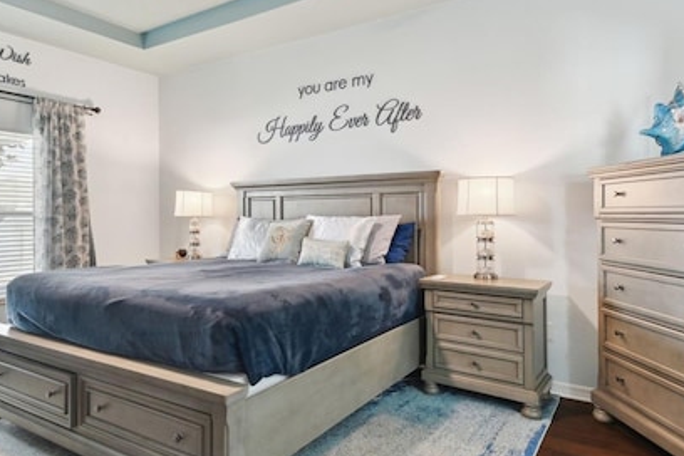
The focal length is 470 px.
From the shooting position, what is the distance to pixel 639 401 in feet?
7.98

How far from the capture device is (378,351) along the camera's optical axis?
2719 millimetres

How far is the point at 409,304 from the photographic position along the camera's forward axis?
307 centimetres

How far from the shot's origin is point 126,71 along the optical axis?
4.95 metres

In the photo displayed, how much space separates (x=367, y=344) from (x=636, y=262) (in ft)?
4.67

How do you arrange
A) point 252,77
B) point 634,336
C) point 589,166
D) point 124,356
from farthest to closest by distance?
point 252,77
point 589,166
point 634,336
point 124,356

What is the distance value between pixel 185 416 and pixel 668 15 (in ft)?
10.9

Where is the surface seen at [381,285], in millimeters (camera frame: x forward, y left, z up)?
(2794, -226, -335)

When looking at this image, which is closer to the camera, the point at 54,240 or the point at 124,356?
the point at 124,356

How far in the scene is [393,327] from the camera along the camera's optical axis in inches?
115

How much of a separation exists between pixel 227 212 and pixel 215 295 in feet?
9.73

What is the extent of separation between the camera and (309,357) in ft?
6.93

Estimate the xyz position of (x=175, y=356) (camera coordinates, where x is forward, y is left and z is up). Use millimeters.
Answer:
(1853, 660, -503)

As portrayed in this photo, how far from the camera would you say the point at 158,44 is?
171 inches

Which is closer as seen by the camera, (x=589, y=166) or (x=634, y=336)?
(x=634, y=336)

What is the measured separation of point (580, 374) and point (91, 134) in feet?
15.5

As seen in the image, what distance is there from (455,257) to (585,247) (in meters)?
0.86

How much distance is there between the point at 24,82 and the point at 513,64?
4155 mm

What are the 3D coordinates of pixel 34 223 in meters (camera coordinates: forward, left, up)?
(4.20, 2.82, 0.04)

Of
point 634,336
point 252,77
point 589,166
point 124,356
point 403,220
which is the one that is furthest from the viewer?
point 252,77

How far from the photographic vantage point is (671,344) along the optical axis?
2241mm

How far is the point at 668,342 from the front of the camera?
2.26 metres
